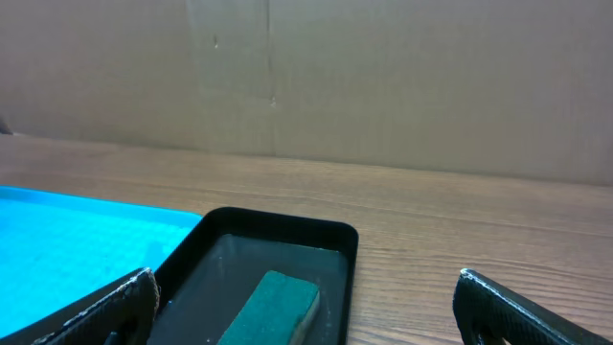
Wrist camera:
Q1. For alignment with the green sponge, how should the TCP move across and up or down in its own frame? In cm, please.
A1. Left: 2.5 centimetres / down: 14.9 centimetres

Q2. Where does the tray near (243, 242) sit, left or right, with respect to the gripper?
A2. Left

Q3. the depth at the tray near (243, 242)? In cm, please.
A3. 39.2 centimetres

